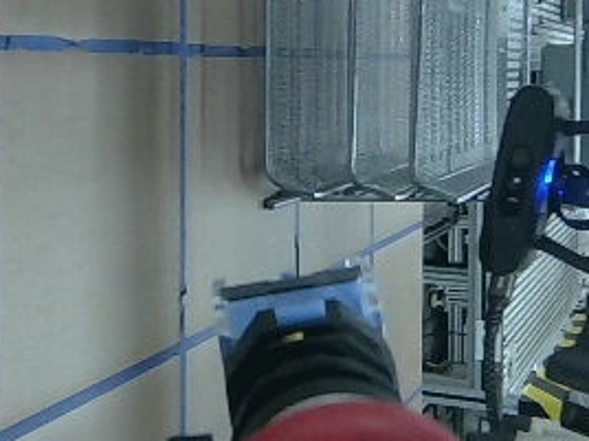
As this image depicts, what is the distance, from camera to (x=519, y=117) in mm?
462

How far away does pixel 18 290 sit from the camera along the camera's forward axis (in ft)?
2.075

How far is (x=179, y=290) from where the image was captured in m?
0.824

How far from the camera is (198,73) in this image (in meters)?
0.830

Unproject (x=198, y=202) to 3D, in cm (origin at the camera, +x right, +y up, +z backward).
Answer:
(-7.9, 1.5, -84.5)

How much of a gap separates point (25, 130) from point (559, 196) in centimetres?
33.4

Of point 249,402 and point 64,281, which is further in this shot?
point 64,281

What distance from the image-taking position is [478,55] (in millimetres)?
1073

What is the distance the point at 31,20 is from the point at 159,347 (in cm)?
29.1

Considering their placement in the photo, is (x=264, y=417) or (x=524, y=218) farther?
(x=524, y=218)

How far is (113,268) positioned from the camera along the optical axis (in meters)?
0.730

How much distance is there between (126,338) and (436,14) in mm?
400

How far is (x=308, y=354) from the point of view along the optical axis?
163mm

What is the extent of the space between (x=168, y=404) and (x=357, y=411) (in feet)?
2.331

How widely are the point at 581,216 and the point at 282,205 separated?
56.1 cm

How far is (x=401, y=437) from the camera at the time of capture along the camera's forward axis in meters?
0.129

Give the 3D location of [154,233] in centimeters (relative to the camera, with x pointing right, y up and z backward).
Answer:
(-10.7, -1.0, -78.0)

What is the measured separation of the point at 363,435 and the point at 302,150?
0.815m

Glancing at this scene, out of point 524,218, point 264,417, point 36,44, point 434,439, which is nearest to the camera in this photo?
point 434,439

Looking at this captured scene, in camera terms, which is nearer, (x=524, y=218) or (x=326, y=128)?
(x=524, y=218)

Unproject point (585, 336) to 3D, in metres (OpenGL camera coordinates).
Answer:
(0.103, -0.041, -0.370)

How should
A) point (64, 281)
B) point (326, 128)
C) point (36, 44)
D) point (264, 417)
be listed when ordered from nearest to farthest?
1. point (264, 417)
2. point (36, 44)
3. point (64, 281)
4. point (326, 128)

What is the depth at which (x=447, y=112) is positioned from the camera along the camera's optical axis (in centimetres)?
98.0
